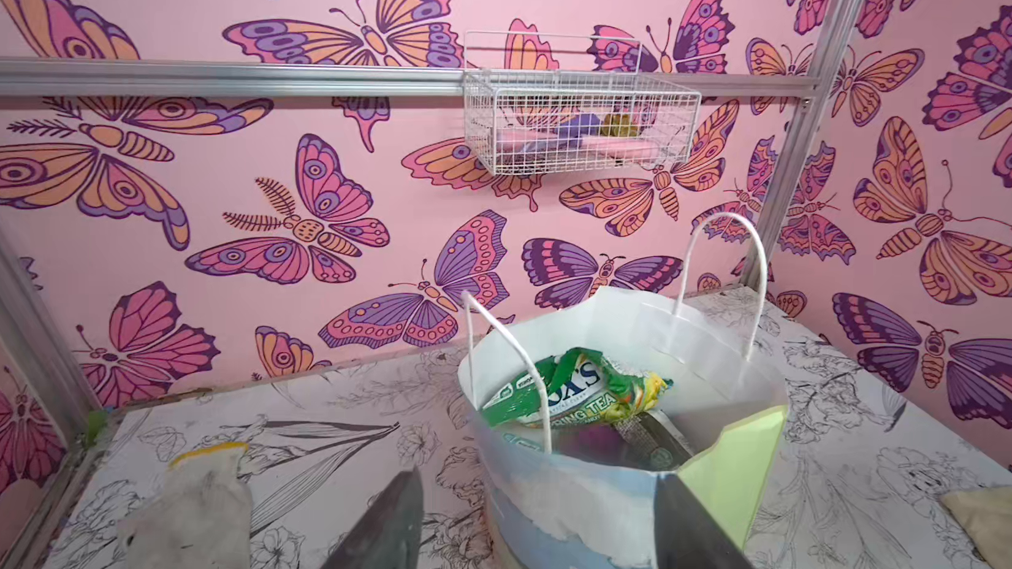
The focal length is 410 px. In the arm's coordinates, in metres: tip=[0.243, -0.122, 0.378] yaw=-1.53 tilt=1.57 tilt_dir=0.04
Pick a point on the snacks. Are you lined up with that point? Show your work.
Snacks: pixel (577, 394)
Spot straight below the gripper: below the image
Offset right in the image ≈ 0.039 m
Offset up in the image ≈ 0.194 m
Image right, in the arm's axes = (cos(yaw), sin(yaw)) = (cos(-1.53), sin(-1.53)) = (0.041, -0.999)
Image up, in the arm's axes = (-sin(yaw), cos(yaw)) = (0.999, 0.041)
Move = offset right * image right + offset up * image up = 0.039 * (0.041, -0.999) + 0.194 * (0.999, 0.041) = (0.195, -0.031) m
New position = tip + move = (0.243, -0.122) + (0.195, -0.031) = (0.438, -0.153) m
Length of the move = sqrt(0.195^2 + (-0.031)^2) = 0.197 m
Lined up (within 0.02 m)? 0.197 >= 0.02, so no
